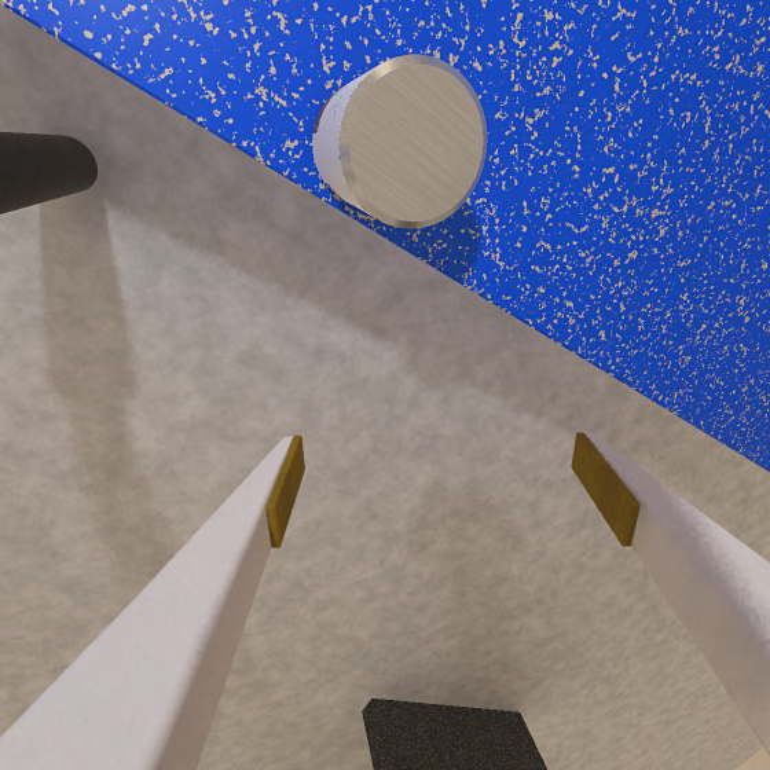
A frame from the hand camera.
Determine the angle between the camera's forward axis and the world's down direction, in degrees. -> 31
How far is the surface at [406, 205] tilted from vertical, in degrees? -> 90
